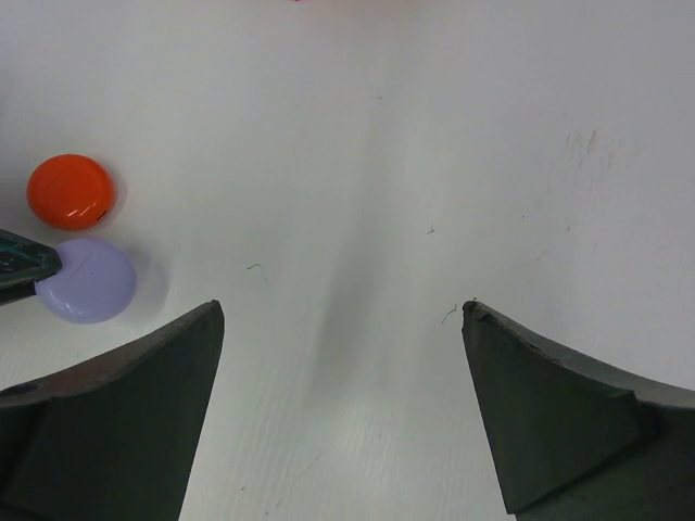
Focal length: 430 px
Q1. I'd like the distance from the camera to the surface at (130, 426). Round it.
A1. 0.09 metres

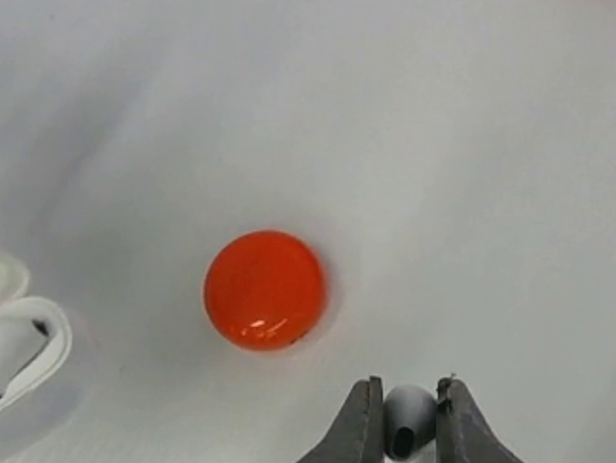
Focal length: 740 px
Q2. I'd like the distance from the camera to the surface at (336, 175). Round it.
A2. 0.33 metres

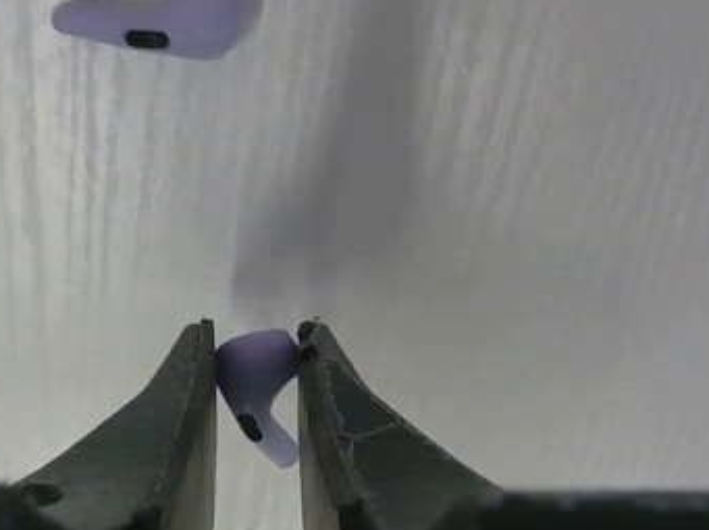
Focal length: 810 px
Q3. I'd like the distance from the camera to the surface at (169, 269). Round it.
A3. 0.16 metres

